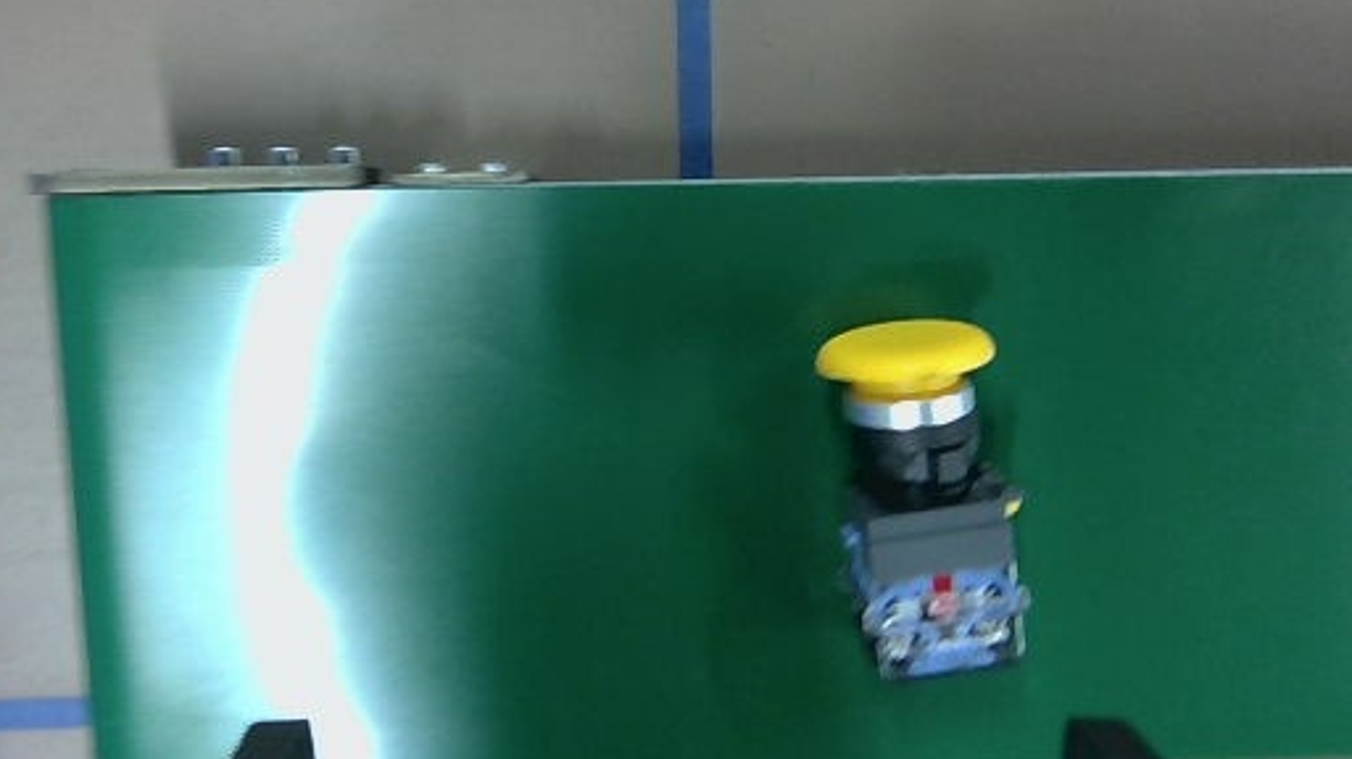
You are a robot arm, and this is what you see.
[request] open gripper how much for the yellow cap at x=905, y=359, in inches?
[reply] It measures about 0.8 inches.
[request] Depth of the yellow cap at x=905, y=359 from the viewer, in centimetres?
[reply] The camera is 28.4 centimetres from the yellow cap at x=905, y=359.
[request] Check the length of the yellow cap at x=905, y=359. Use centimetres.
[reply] Roughly 4.0 centimetres at its longest.
